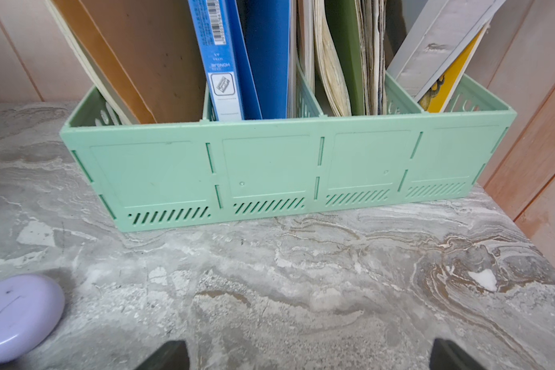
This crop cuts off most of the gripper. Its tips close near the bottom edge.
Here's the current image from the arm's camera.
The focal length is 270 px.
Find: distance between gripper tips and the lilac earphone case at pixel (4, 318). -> It's 190 mm.
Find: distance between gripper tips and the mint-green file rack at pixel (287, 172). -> It's 135 mm.
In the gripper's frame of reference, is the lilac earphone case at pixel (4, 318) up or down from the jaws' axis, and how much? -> It's 39 mm down.
